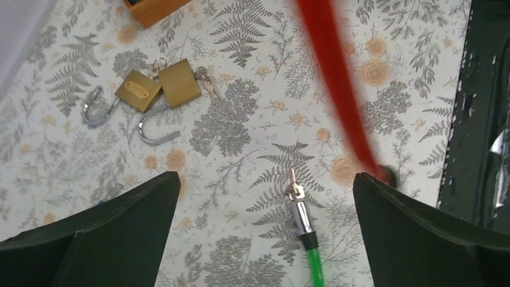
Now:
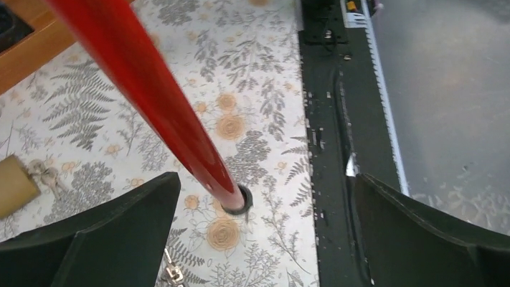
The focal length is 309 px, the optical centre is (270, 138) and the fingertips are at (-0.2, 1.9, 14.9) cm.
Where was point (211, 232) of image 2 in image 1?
[335, 166]
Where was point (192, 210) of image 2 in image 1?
[322, 142]
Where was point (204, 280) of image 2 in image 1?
[320, 205]
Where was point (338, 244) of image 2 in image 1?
[460, 214]
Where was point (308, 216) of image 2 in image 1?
[435, 179]
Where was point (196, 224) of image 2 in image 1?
[324, 156]
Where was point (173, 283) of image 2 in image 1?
[295, 199]
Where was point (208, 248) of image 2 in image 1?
[330, 179]
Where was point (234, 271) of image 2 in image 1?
[350, 206]
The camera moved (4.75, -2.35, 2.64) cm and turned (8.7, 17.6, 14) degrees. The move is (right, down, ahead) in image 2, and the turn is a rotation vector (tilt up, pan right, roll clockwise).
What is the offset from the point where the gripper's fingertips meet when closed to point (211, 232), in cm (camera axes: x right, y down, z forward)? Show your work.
Same point in image 1: (335, 166)
Lens distortion: small
With the camera's turn undone = (335, 166) rotated by (-8.7, -17.6, -14) degrees = (251, 208)
Disparity in x = 251 - 211 = 40 px
Pixels from centre = 251 - 270 = -19 px
Depth = (focal length × move right - pixels from centre × move ahead) / disparity = (309 × 4.75 - (-19) × 2.64) / 40 = (1467.75 - (-50.16)) / 40 = 1517.91 / 40 = 37.9 cm
Right of the camera = (x - centre x) × depth / focal length = (211 - 270) × 37.9 / 309 = -7.2 cm
Down from the camera = (y - centre y) × depth / focal length = (232 - 138) × 37.9 / 309 = 11.5 cm
From the fingertips = (right, down, depth) - fingertips = (-7.2, 11.5, 37.9) - (-0.2, 1.9, 14.9) = (-7.0, 9.6, 23.0) cm
If I closed now, would that point be between the fingertips? no
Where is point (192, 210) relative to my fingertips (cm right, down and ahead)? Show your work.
Same point in image 1: (322, 142)
Lens distortion: small
With the camera's turn undone = (322, 142) rotated by (-8.7, -17.6, -14) degrees = (232, 188)
Disparity in x = 232 - 192 = 40 px
Pixels from centre = 232 - 270 = -38 px
Depth = (focal length × move right - pixels from centre × move ahead) / disparity = (309 × 4.75 - (-38) × 2.64) / 40 = (1467.75 - (-100.32)) / 40 = 1568.07 / 40 = 39.2 cm
Right of the camera = (x - centre x) × depth / focal length = (192 - 270) × 39.2 / 309 = -9.9 cm
Down from the camera = (y - centre y) × depth / focal length = (210 - 138) × 39.2 / 309 = 9.1 cm
From the fingertips = (right, down, depth) - fingertips = (-9.9, 9.1, 39.2) - (-0.2, 1.9, 14.9) = (-9.7, 7.2, 24.3) cm
If I closed now, would that point be between the fingertips? no
